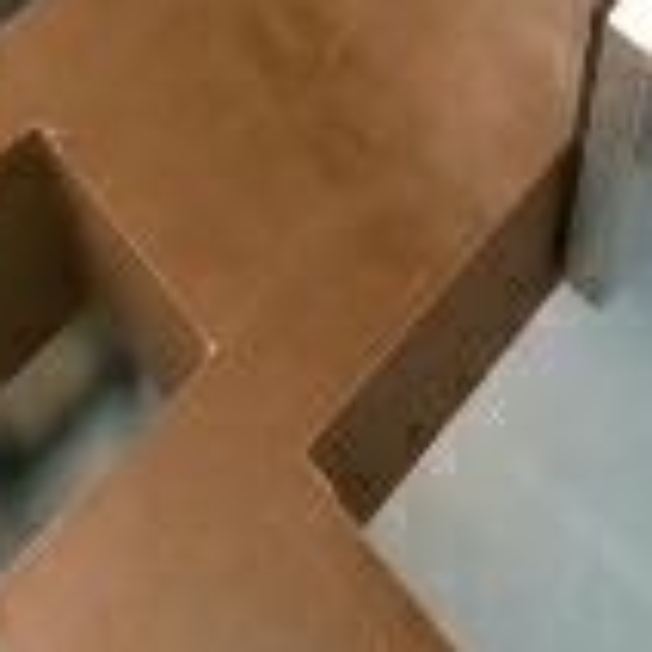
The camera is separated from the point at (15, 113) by 12.6 cm.
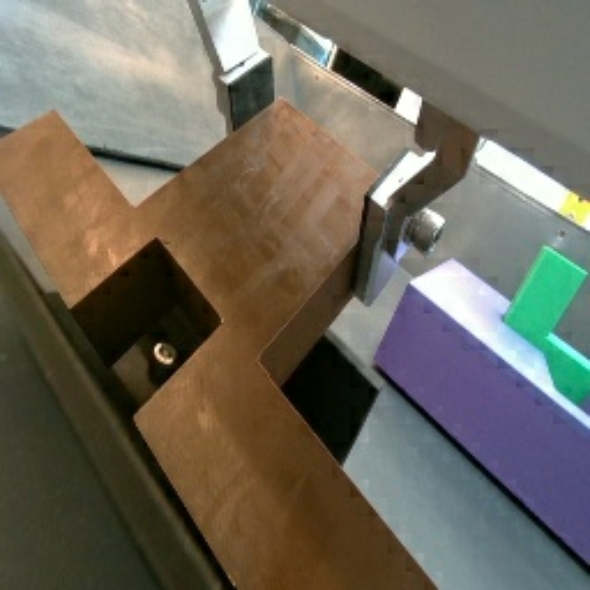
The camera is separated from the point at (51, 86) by 26.5 cm.
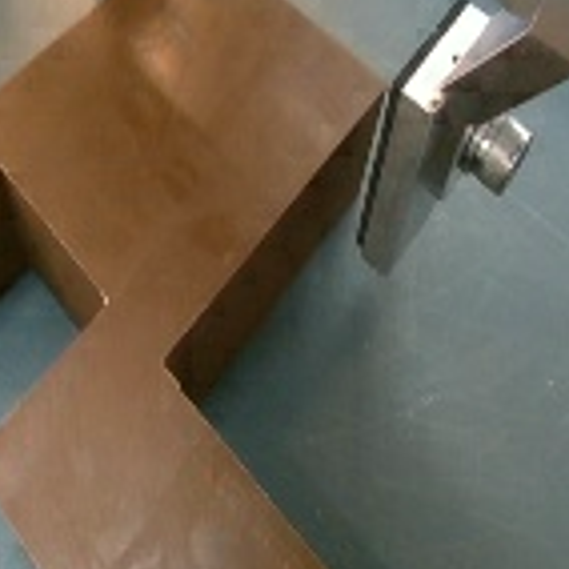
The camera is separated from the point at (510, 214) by 16.7 cm.
